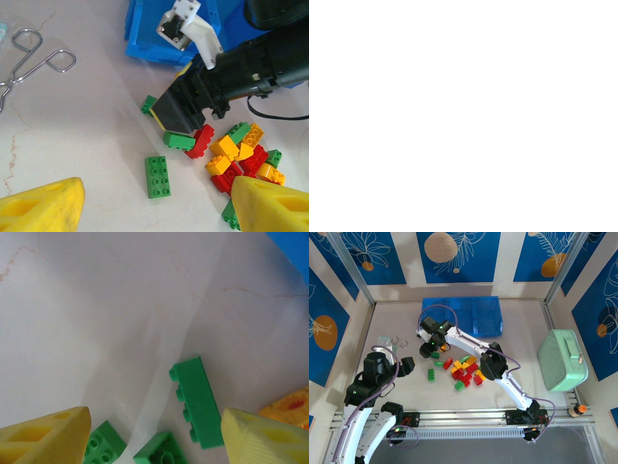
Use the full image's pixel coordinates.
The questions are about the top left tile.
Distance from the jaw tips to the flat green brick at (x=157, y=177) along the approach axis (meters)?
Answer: roughly 0.161m
